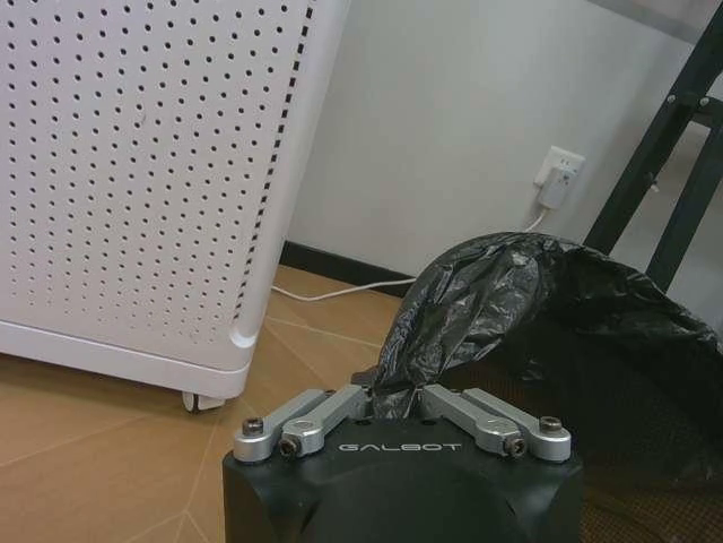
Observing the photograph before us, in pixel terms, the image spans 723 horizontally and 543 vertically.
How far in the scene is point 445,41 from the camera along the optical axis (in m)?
0.838

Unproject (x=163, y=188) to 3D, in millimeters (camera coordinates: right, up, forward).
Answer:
(-189, 86, 415)

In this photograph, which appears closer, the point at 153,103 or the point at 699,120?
the point at 153,103

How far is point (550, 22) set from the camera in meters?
0.828

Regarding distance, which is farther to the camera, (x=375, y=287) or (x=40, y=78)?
(x=375, y=287)

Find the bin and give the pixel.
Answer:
(564, 339)

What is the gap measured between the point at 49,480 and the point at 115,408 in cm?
10.7

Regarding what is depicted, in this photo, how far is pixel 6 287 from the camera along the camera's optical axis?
1.494 feet

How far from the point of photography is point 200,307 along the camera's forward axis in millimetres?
474

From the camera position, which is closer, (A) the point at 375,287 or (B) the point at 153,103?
(B) the point at 153,103

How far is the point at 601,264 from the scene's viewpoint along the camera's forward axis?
9.91 inches

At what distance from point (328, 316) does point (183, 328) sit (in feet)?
1.401

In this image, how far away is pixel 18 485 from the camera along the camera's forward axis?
0.428 metres

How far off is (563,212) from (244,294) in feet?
2.592

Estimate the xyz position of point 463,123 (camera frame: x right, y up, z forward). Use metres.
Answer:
(0.204, 0.317, 0.905)

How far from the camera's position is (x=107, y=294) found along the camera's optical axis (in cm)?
46.3

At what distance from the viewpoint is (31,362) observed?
21.94 inches

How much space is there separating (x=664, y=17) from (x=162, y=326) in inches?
40.18
